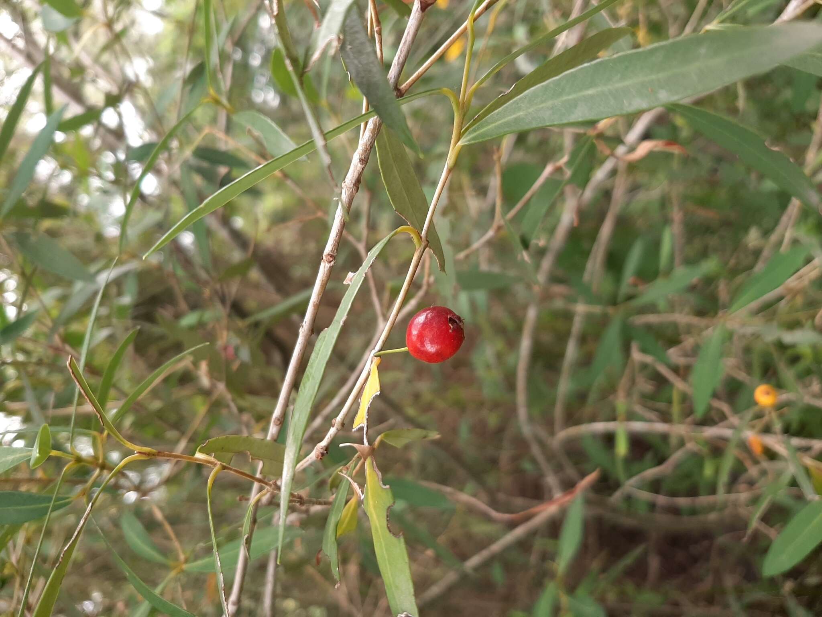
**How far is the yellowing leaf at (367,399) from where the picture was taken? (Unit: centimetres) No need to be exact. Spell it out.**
sixteen centimetres

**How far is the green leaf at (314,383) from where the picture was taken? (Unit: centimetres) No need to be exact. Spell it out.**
fifteen centimetres

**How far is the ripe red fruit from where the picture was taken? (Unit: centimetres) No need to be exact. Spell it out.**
eighteen centimetres

